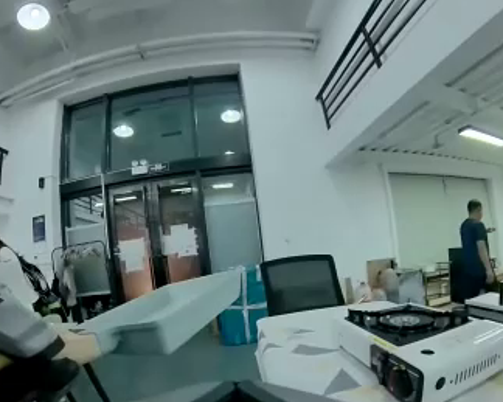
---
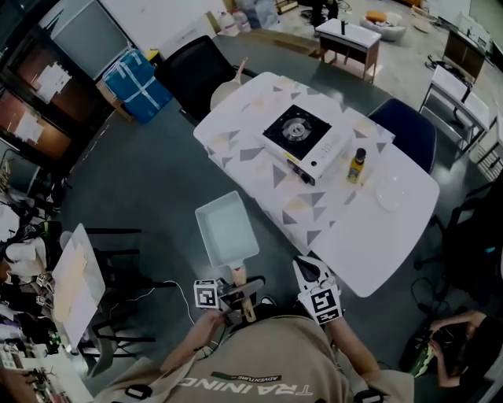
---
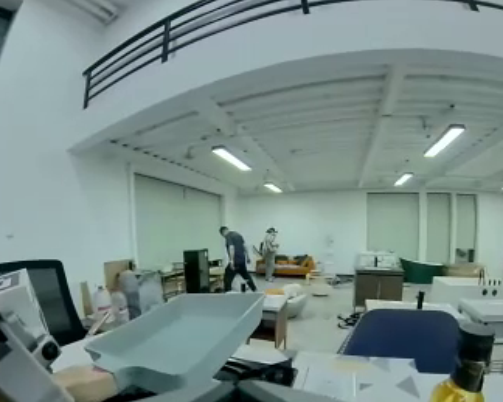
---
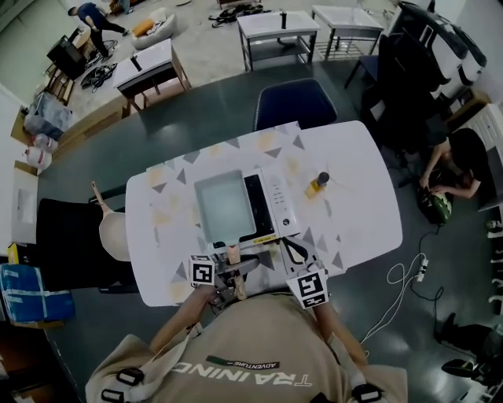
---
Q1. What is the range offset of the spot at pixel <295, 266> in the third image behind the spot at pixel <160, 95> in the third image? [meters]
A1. ~2.71 m

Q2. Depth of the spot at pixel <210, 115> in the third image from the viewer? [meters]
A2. ~2.10 m

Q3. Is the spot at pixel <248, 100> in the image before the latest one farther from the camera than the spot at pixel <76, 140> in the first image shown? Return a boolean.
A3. false

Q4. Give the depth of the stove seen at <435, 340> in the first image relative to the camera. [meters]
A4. ~0.22 m

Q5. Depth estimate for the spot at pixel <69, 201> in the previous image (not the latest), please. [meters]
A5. ~2.15 m

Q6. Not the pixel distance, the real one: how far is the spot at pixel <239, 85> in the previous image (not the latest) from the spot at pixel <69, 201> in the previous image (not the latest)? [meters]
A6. ~2.03 m

